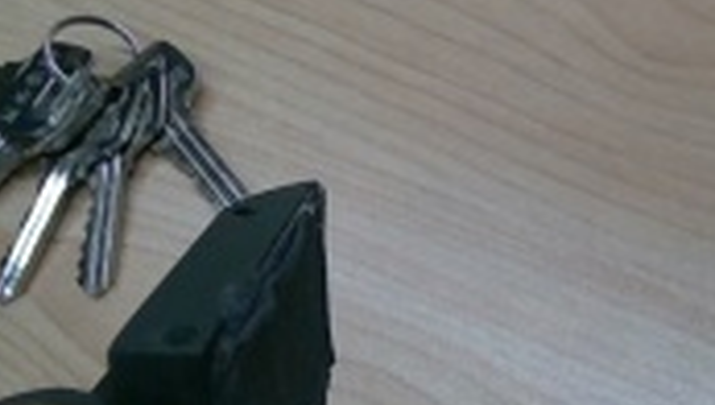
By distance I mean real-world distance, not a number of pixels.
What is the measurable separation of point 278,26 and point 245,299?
0.465 feet

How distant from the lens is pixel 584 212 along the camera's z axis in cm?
16.5

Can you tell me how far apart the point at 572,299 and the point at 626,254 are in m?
0.013

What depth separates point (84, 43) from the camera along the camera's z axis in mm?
221

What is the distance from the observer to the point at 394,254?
0.171 m

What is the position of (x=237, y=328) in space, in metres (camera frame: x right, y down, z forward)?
(-0.009, 0.010, 0.073)

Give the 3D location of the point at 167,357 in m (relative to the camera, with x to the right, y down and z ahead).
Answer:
(-0.013, 0.011, 0.068)

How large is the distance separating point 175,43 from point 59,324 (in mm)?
70

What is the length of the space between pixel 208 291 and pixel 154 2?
0.161 metres

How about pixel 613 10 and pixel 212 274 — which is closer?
pixel 212 274

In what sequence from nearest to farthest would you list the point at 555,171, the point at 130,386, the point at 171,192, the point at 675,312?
the point at 130,386 → the point at 675,312 → the point at 555,171 → the point at 171,192

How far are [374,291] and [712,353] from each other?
2.42 inches

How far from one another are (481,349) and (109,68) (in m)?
0.112

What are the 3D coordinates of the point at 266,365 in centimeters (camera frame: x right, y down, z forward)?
(-0.7, 1.3, 7.7)

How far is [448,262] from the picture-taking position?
0.167 m

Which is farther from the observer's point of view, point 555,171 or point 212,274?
point 555,171

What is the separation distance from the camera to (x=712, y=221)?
0.157m

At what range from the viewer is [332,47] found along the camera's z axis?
0.664 feet

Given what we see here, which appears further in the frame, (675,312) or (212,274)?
(675,312)

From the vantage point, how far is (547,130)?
0.580 feet

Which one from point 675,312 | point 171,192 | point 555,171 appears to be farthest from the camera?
point 171,192

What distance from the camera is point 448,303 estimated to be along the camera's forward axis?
16.2 centimetres

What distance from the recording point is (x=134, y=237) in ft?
0.615
